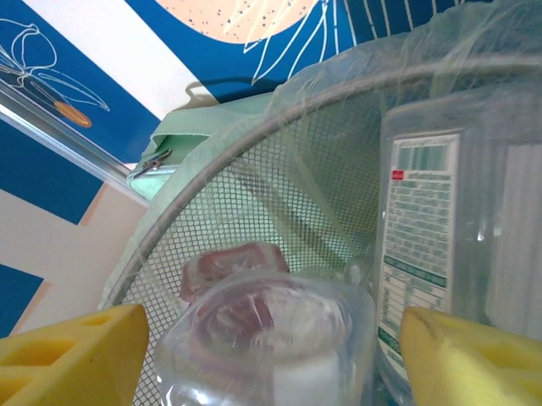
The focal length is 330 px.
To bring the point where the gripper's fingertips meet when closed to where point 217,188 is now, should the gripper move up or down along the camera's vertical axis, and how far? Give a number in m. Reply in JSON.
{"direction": "up", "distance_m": 0.042}

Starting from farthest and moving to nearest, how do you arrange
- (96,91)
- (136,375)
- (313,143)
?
(96,91) > (313,143) > (136,375)

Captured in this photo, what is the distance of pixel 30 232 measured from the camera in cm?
57.4

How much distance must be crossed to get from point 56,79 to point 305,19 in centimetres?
37.4

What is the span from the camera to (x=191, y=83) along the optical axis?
338mm

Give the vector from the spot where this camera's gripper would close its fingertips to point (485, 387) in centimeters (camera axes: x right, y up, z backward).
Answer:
(3.7, 0.1, 3.5)

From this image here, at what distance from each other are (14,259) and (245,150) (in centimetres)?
57.8

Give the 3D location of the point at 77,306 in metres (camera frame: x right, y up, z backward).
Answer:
(-0.371, -0.201, -0.638)

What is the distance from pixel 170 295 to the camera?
0.641ft

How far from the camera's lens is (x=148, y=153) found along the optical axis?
37.1 cm

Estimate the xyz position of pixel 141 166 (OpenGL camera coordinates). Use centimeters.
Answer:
(-14.4, 4.1, -37.2)

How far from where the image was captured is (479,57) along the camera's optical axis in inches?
4.55

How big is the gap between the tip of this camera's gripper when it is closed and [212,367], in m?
0.047

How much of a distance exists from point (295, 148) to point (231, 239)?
0.227 ft

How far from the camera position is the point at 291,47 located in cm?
25.1

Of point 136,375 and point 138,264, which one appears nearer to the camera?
point 136,375

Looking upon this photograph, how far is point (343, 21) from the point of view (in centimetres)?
21.6

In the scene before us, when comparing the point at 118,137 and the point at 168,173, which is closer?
the point at 168,173

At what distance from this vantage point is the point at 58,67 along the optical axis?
40.7 centimetres

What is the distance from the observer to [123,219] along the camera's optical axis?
2.293 ft

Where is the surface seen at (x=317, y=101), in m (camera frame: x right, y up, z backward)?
(0.022, 0.048, -0.156)

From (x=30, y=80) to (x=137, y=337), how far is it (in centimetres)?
53.1

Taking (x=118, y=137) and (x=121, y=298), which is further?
(x=118, y=137)

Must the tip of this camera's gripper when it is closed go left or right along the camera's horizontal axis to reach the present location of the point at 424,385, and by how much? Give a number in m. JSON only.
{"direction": "right", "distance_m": 0.037}

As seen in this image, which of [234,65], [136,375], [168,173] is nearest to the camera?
[136,375]

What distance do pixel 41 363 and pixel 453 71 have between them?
0.152m

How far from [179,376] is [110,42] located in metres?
0.325
